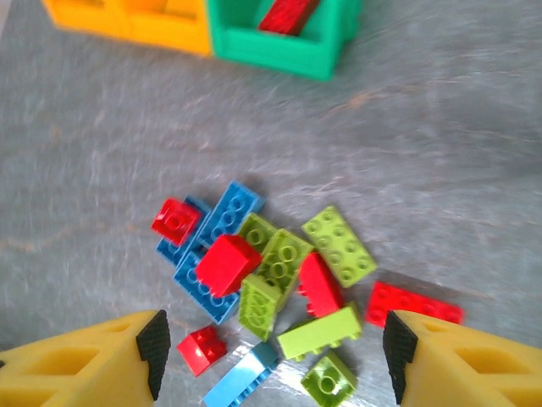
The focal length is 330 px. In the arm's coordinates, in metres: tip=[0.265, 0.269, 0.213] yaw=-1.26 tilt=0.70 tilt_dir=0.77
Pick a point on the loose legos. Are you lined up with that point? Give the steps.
Loose legos: at (279, 263)
Spot straight below the gripper: (357, 279)
Gap right in the picture ≈ -0.062 m
Gap up in the picture ≈ 0.014 m
Picture right, in the arm's axes = (cos(yaw), sin(yaw)) = (cos(-1.26), sin(-1.26)) = (0.306, -0.952)
Picture up, in the arm's axes = (-sin(yaw), cos(yaw)) = (0.952, 0.306)
Move = gap right × picture right + gap up × picture up = -0.062 × (0.306, -0.952) + 0.014 × (0.952, 0.306) = (-0.006, 0.063) m
Target = tip + move = (0.265, 0.269) + (-0.006, 0.063) = (0.259, 0.332) m
Length of the move = √((-0.006)² + 0.063²) = 0.063 m
Lined up (within 0.02 m)? 0.063 ≥ 0.02, so no
